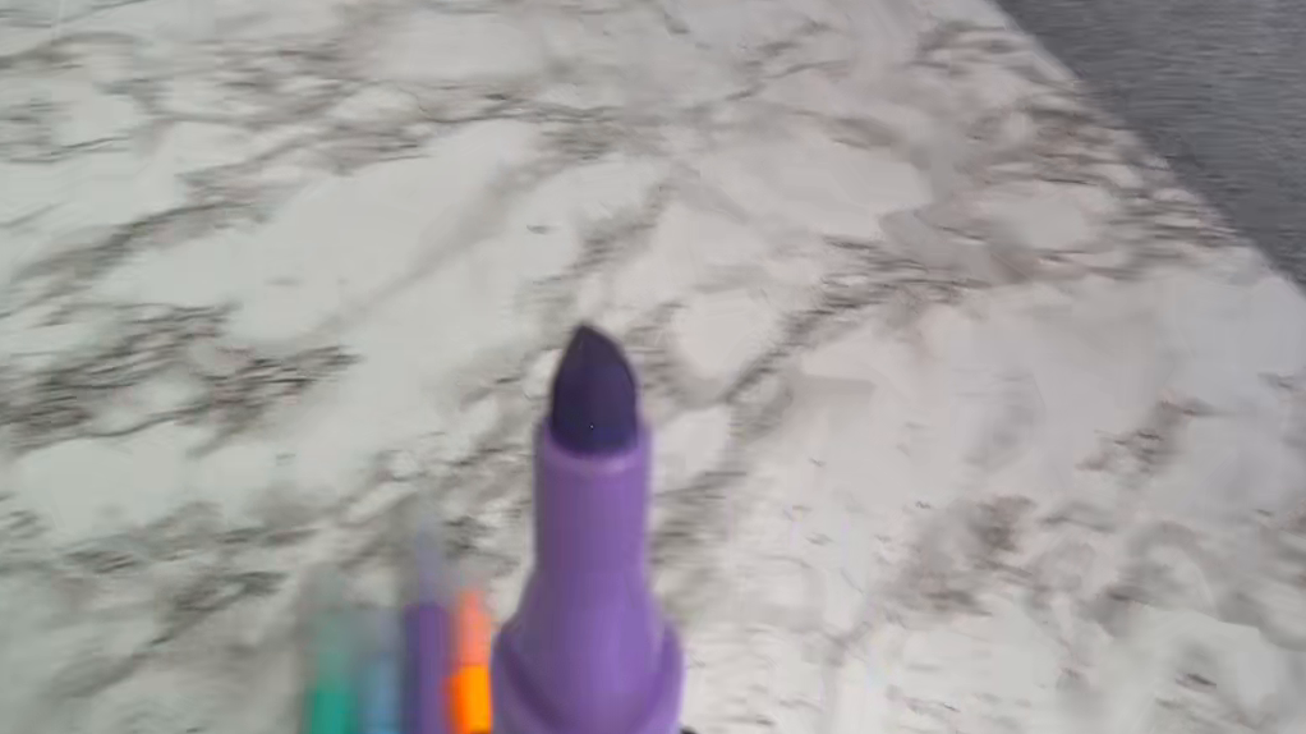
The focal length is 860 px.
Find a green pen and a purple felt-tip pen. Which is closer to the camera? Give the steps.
Green pen: pixel (325, 611), depth ≈ 29.2 cm
Purple felt-tip pen: pixel (588, 670), depth ≈ 6.0 cm
Compare the depths: 6.0 < 29.2
Answer: purple felt-tip pen
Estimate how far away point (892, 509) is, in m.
0.370
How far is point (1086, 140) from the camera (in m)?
0.576
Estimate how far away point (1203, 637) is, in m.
0.367
